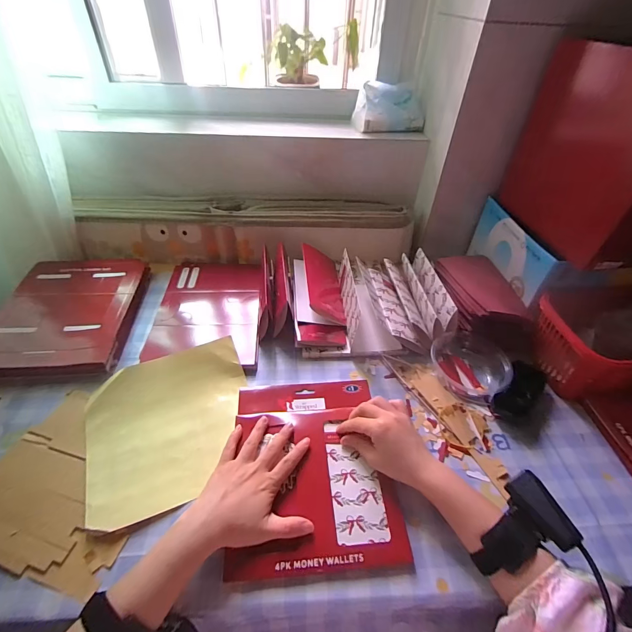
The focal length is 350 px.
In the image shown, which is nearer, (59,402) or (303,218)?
(59,402)

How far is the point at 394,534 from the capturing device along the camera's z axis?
0.38m

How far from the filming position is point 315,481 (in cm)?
41.6

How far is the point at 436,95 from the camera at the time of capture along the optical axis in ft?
2.15

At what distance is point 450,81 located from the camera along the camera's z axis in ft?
1.99

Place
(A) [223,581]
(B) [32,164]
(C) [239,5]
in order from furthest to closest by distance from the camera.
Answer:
(C) [239,5] > (B) [32,164] > (A) [223,581]

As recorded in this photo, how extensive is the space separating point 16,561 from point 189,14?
1.12m

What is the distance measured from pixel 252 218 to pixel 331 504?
0.52 metres

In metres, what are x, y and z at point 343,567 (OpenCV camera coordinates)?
(0.028, 0.259, 0.359)

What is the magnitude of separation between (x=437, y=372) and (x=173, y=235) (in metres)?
0.56

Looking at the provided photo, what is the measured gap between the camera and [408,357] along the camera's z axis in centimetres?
58.1

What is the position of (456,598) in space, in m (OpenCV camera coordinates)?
(0.141, 0.283, 0.350)

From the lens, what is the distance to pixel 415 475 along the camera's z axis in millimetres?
382

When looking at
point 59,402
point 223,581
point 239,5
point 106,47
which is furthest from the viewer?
point 239,5

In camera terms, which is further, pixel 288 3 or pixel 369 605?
pixel 288 3

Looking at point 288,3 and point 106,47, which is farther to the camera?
point 288,3

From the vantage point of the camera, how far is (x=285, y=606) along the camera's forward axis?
0.34 meters

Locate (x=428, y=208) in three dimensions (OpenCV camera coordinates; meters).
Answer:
(0.230, -0.221, 0.715)

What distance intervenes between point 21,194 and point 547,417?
913 mm

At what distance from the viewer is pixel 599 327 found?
52.8cm

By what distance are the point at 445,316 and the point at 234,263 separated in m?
0.45

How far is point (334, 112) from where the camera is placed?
0.87 meters

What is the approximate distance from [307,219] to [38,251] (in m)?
0.53
